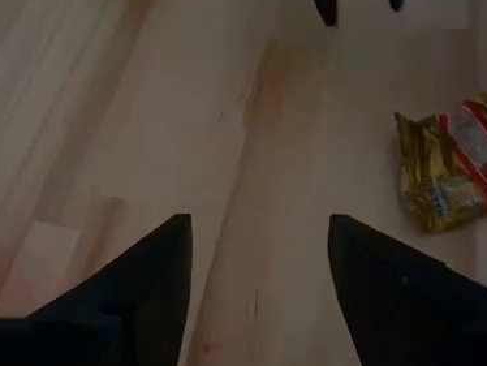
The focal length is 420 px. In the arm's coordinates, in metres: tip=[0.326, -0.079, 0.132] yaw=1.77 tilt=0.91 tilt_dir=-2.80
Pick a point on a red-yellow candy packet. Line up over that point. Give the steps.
Red-yellow candy packet: pixel (473, 169)
Where the gripper would land: (294, 330)
Offset right in the image ≈ 0.106 m
Offset up in the image ≈ 0.076 m
Image right, in the arm's axes = (cos(yaw), sin(yaw)) = (cos(1.77), sin(1.77)) = (-0.198, 0.980)
Image up, in the arm's axes = (-sin(yaw), cos(yaw)) = (-0.980, -0.198)
Move = offset right * image right + offset up * image up = 0.106 * (-0.198, 0.980) + 0.076 * (-0.980, -0.198) = (-0.095, 0.089) m
Goal = tip + move = (0.326, -0.079) + (-0.095, 0.089) = (0.231, 0.010) m
Distance to move = sqrt((-0.095)^2 + 0.089^2) = 0.130 m
Lined up before moving (within 0.02 m)? 0.130 >= 0.02, so no
